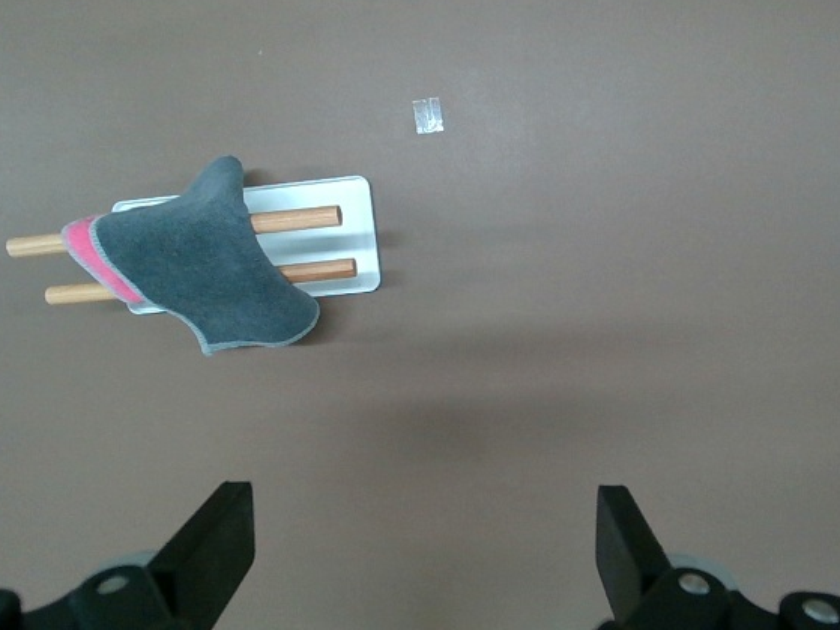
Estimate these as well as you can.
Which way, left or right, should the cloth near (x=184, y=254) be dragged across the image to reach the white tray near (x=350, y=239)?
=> right
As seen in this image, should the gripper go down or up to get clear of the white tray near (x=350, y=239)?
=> down
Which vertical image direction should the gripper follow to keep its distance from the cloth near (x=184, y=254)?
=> down
